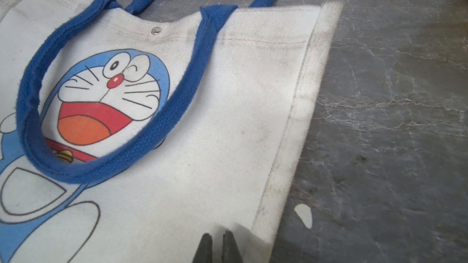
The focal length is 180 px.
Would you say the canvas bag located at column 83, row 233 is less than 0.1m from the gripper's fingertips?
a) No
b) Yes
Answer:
b
